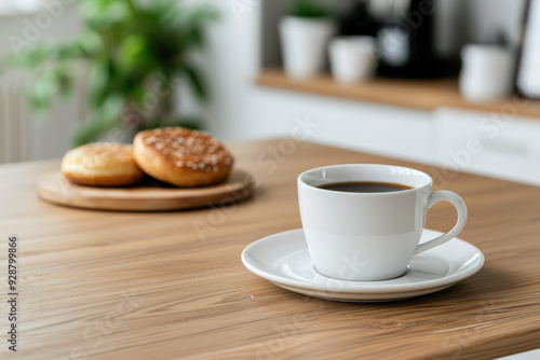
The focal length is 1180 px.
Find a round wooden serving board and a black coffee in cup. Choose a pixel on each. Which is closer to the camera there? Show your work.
Round wooden serving board: at (144, 194), depth ≈ 95.6 cm
Black coffee in cup: at (365, 187), depth ≈ 79.9 cm
Depths: 79.9 < 95.6
Closer to the camera: black coffee in cup
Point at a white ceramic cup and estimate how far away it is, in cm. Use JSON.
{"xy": [369, 220], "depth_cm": 73.5}
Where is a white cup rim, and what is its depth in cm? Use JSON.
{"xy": [367, 165], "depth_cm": 80.4}
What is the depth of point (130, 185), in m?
1.000
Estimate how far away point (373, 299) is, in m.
0.726
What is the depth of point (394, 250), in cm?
74.4
